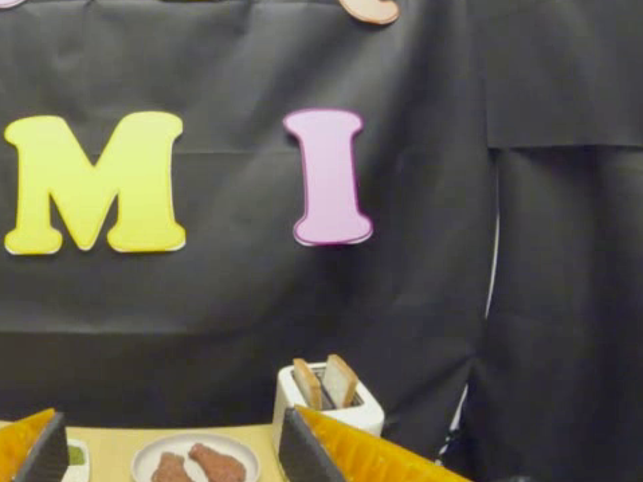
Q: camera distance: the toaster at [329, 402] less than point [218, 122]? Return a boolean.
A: True
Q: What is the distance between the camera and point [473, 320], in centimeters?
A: 107.8
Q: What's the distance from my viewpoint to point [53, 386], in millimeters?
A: 710
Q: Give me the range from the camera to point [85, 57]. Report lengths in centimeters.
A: 72.2
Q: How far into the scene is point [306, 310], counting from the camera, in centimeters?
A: 91.4
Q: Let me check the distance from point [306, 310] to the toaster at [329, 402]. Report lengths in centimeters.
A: 31.5
